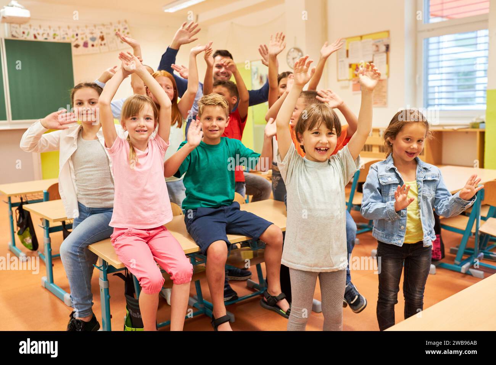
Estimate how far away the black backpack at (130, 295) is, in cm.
199.0
